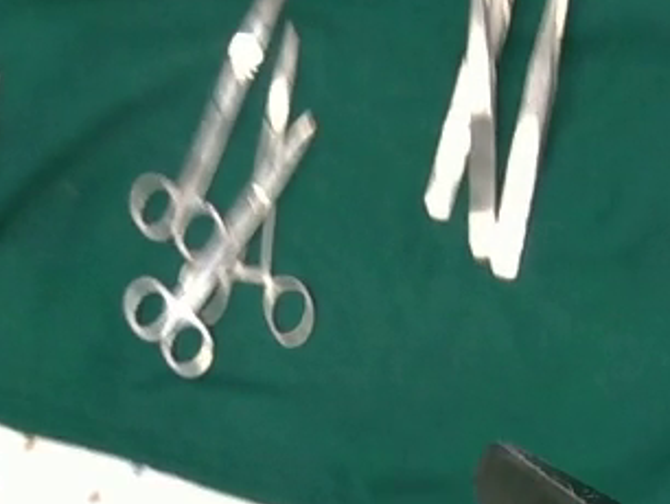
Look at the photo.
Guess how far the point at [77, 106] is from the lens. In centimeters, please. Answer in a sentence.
In camera coordinates, the point at [77, 106] has a depth of 44.5 cm.
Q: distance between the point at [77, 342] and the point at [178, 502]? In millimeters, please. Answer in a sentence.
distance from the point at [77, 342] to the point at [178, 502] is roughly 100 mm
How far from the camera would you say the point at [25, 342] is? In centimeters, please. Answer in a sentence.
The range from the camera to the point at [25, 342] is 45.7 cm.
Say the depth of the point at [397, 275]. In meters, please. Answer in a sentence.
In this image, the depth of the point at [397, 275] is roughly 0.386 m.
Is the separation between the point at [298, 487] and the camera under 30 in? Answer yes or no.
yes
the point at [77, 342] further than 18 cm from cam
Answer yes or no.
yes
